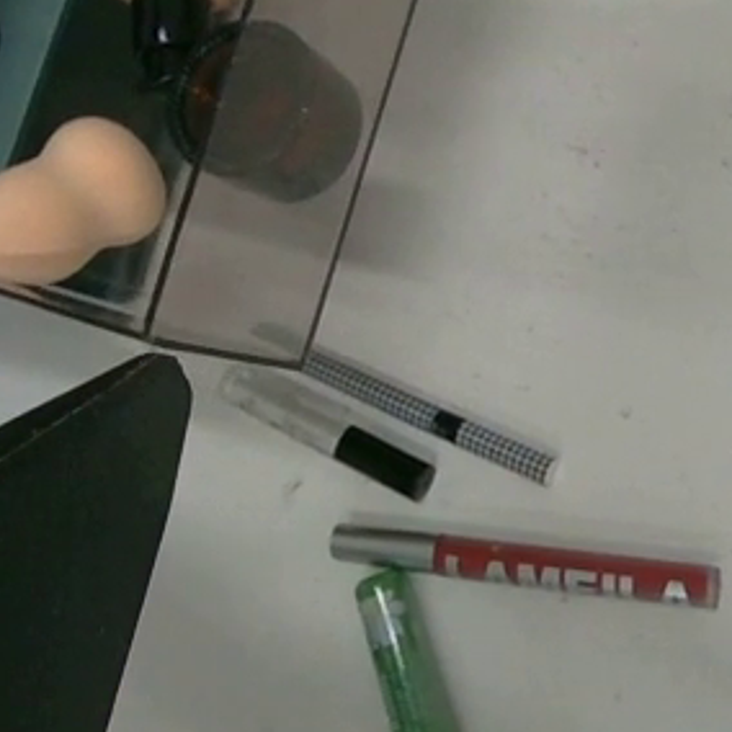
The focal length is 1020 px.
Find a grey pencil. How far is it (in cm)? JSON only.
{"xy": [429, 418], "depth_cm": 35.4}
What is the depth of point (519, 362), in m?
0.356
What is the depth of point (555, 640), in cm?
33.0
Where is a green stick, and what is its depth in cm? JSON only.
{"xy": [408, 679], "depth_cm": 32.9}
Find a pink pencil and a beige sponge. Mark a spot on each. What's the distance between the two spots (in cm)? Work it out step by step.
Pink pencil: at (532, 568), depth ≈ 32.6 cm
Beige sponge: at (68, 202), depth ≈ 28.1 cm
Difference across the image ≈ 17.4 cm
Depth difference = 32.6 - 28.1 = 4.5 cm
Total distance = √(difference across the image² + depth difference²) = √(17.4² + 4.5²) = 18.0 cm
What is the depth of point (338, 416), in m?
0.372
